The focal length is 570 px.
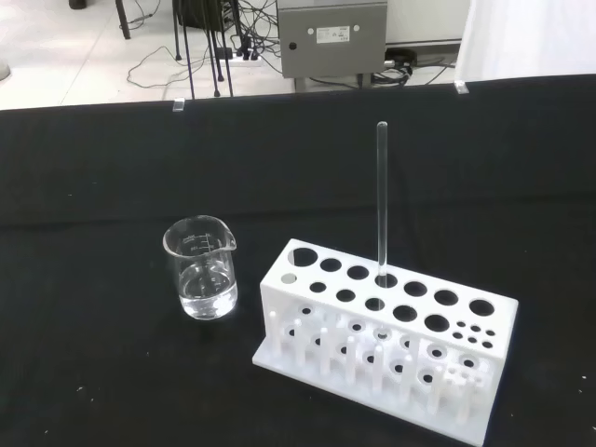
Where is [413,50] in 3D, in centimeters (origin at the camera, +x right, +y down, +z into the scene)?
(52.8, -82.0, 269.3)

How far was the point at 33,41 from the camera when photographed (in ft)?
10.28

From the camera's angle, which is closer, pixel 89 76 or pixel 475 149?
pixel 475 149

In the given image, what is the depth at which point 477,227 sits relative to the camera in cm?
72.4

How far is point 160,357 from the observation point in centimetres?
59.3

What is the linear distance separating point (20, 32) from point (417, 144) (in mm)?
3107

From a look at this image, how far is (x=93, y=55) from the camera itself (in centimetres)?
295.9

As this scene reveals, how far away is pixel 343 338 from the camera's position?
56.2cm

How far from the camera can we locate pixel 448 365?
19.60 inches

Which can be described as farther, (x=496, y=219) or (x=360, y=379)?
(x=496, y=219)

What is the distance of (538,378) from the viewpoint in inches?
21.80

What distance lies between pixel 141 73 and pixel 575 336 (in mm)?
2572

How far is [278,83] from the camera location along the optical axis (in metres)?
2.65

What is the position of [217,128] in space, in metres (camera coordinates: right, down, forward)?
(-0.138, -0.158, 0.940)

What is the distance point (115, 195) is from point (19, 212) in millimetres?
129

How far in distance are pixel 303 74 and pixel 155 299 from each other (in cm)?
193.7

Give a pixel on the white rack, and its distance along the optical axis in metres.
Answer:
(386,344), 0.535 metres

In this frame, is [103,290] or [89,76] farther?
[89,76]
